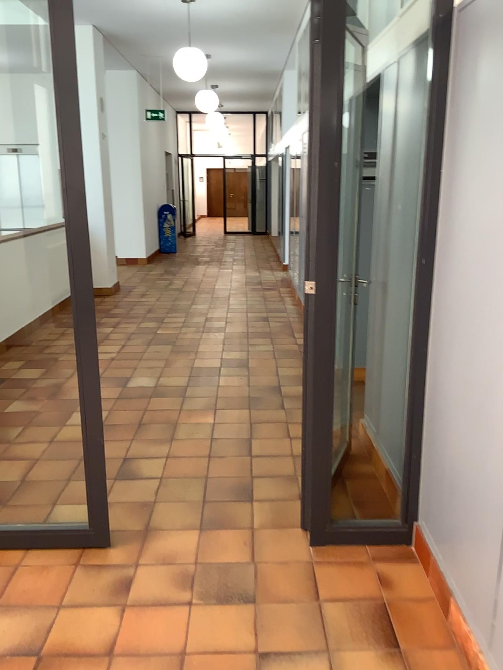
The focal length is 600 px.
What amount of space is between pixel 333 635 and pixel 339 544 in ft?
1.78

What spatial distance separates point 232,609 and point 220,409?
205cm

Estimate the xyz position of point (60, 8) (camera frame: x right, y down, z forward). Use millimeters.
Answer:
(-743, -1267, 2326)

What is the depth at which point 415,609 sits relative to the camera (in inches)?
89.2

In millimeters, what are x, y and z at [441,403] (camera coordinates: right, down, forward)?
(732, 266, 2317)

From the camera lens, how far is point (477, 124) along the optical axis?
1909 millimetres

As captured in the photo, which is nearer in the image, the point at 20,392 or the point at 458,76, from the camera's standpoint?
the point at 458,76

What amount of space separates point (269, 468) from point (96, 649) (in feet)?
4.91

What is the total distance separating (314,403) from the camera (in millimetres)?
2640

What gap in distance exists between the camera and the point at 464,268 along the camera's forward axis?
206cm

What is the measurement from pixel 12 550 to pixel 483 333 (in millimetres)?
2151

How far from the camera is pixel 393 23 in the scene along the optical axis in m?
2.85

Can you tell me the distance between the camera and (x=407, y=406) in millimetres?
2732

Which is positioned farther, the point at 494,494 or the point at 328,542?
the point at 328,542

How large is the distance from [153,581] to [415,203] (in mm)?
2016

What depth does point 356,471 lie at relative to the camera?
3.15 meters

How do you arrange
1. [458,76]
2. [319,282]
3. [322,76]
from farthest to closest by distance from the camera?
[319,282], [322,76], [458,76]

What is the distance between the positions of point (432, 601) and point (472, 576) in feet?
1.31

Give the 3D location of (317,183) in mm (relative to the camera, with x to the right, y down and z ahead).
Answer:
(265, -613, 2427)

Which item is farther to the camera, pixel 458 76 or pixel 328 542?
pixel 328 542

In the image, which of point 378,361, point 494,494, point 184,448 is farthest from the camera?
point 184,448

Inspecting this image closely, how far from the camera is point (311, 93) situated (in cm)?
232

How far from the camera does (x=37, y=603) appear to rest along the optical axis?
2.32m
